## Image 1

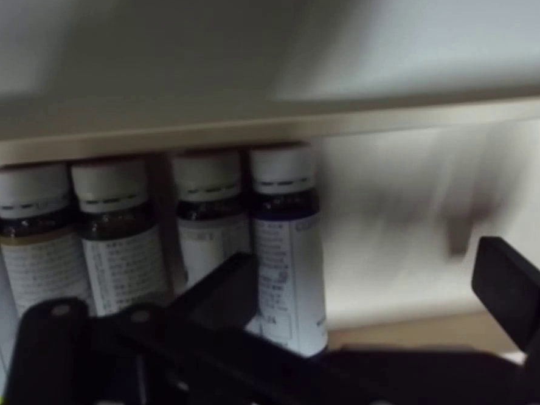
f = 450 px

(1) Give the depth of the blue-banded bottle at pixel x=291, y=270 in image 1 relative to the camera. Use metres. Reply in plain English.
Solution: The blue-banded bottle at pixel x=291, y=270 in image 1 sits about 0.145 metres away.
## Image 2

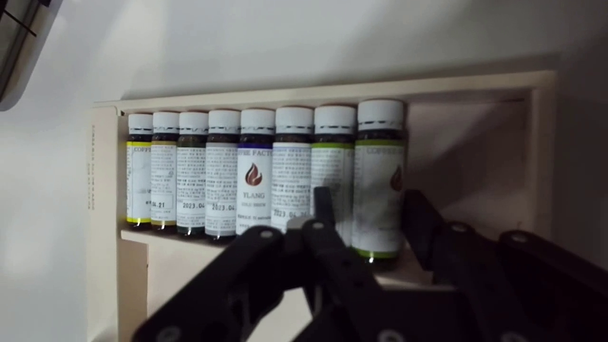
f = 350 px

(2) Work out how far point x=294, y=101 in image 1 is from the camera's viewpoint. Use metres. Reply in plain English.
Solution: The camera is 0.153 metres from point x=294, y=101 in image 1.
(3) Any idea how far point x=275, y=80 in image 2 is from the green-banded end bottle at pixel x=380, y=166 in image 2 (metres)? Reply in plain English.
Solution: Best guess: 0.090 metres.
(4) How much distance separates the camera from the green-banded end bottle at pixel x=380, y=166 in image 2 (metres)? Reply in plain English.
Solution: I'd estimate 0.165 metres.
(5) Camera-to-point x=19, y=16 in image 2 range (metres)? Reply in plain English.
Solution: Roughly 0.340 metres from the viewpoint.
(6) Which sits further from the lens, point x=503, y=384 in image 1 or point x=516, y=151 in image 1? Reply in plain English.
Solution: Point x=516, y=151 in image 1 is more distant.
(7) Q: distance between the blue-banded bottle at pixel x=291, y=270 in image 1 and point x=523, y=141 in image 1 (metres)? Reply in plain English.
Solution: roughly 0.100 metres
